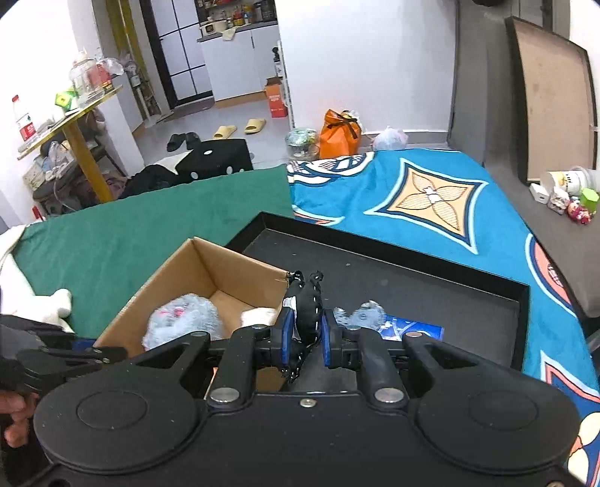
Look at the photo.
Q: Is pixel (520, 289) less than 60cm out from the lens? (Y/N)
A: Y
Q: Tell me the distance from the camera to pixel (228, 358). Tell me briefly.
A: Approximately 7.3cm.
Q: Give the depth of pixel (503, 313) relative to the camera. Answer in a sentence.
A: That's 27.5cm.
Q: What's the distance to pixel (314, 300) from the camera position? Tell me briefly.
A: 13.4cm, roughly.
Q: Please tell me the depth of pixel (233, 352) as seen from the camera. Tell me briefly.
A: Somewhere near 7.7cm.
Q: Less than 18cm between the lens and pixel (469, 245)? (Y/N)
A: N
